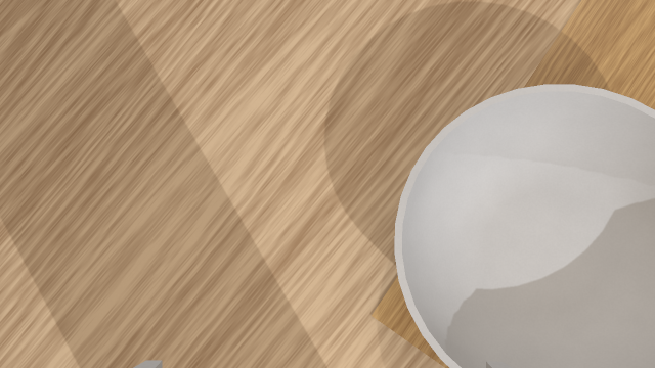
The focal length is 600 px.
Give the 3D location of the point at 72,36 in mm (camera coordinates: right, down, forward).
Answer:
(-134, -78, 316)

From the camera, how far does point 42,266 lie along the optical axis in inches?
11.56

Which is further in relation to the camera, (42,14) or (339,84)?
(42,14)

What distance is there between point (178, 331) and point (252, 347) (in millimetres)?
36

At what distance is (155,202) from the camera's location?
293 mm

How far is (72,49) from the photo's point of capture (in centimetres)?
31.5

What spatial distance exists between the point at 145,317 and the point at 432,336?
13.5cm

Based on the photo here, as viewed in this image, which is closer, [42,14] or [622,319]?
[622,319]

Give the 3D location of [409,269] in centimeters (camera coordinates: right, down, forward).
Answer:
(3.3, 3.4, 24.2)

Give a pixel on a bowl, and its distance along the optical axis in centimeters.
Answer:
(534, 232), 26.3 centimeters

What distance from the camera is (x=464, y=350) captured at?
24.0 centimetres

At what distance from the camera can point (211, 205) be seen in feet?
0.95

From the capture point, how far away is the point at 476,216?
0.27 metres

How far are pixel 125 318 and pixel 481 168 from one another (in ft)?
0.58

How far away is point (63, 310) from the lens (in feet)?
0.94

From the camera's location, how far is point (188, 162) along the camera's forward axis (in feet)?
0.97

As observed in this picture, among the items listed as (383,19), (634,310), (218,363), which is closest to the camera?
(634,310)
